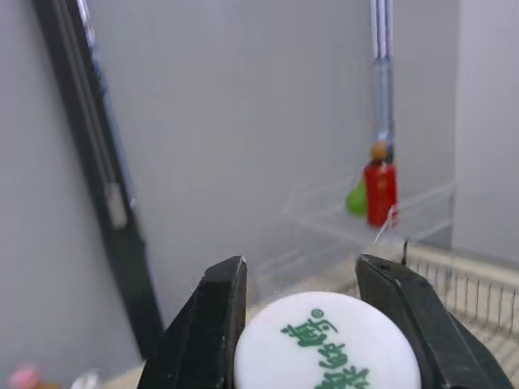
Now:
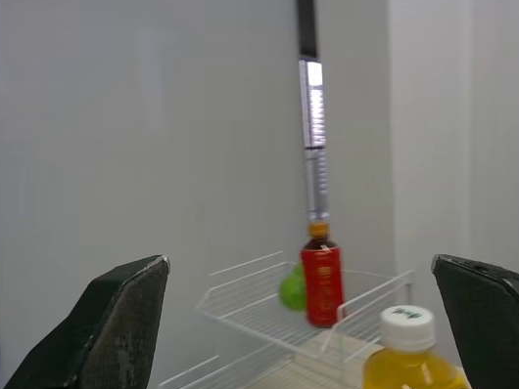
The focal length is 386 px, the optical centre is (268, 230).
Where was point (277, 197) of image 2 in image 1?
[345, 120]
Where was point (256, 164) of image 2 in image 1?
[326, 91]
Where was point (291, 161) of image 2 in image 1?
[358, 85]
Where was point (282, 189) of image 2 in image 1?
[350, 112]
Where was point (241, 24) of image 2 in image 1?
out of view
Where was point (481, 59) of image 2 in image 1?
out of view
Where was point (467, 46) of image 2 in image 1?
out of view
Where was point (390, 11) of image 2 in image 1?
out of view
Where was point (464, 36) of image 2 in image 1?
out of view
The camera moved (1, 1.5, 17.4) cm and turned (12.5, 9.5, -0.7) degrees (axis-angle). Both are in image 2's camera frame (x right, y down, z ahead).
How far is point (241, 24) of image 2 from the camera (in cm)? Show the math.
In image 1: out of view, so can't triangulate
Depth ≈ 79.8 cm
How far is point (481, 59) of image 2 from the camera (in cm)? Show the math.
In image 1: out of view, so can't triangulate
Depth ≈ 80.4 cm
